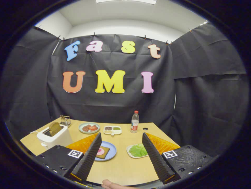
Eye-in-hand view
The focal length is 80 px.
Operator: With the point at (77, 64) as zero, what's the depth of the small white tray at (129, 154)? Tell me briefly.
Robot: Roughly -54 cm.
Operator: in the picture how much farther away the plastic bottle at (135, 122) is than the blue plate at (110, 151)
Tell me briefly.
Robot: 28 cm, approximately.
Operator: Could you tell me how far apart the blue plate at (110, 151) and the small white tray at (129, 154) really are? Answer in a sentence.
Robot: That's roughly 12 cm.
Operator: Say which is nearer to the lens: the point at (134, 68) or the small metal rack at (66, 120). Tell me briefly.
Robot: The small metal rack at (66, 120), I think.
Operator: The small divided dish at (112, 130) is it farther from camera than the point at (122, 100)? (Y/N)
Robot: N
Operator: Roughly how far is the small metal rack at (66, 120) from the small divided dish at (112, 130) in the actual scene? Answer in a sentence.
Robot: My estimate is 45 cm.
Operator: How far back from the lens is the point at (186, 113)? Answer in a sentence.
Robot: Its depth is about 77 cm.
